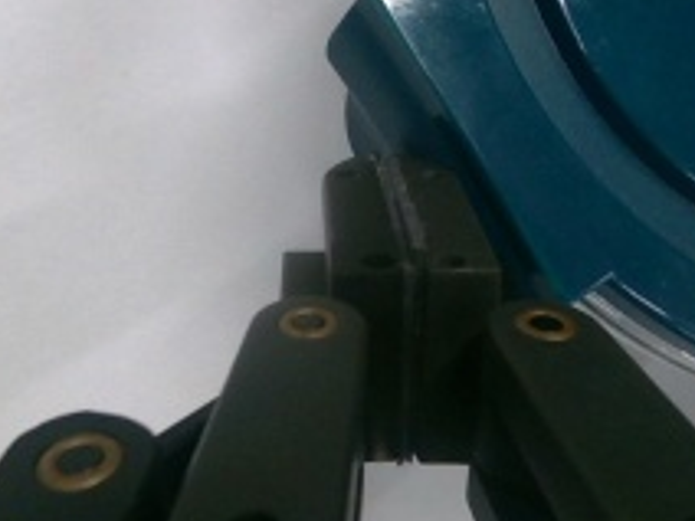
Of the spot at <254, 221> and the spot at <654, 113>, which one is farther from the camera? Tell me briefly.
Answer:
Probably the spot at <254, 221>.
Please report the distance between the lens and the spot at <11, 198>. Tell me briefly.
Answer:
Maybe 14.1cm.
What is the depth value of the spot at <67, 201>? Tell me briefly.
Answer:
It's roughly 14.4cm from the lens.
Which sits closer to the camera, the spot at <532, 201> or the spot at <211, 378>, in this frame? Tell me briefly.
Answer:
Pretty sure it's the spot at <532, 201>.
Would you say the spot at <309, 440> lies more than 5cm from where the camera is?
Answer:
yes
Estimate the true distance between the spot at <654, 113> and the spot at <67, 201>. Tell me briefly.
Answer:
11.0cm
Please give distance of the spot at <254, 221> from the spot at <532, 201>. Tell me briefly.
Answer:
Roughly 7.8cm.
